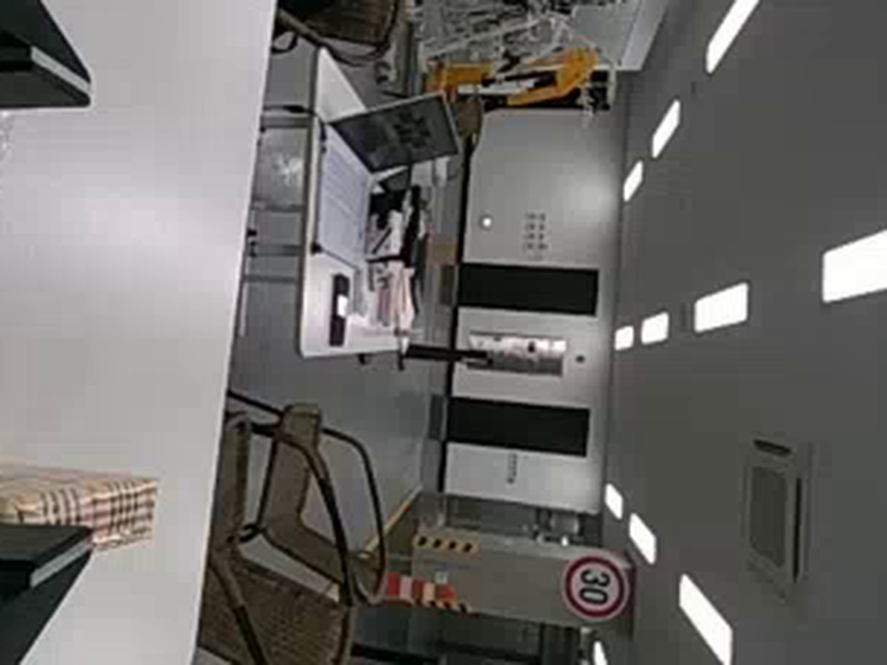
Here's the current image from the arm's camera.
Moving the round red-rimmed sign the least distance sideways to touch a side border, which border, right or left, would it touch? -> Right.
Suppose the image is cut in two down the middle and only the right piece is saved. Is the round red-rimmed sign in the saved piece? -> Yes.
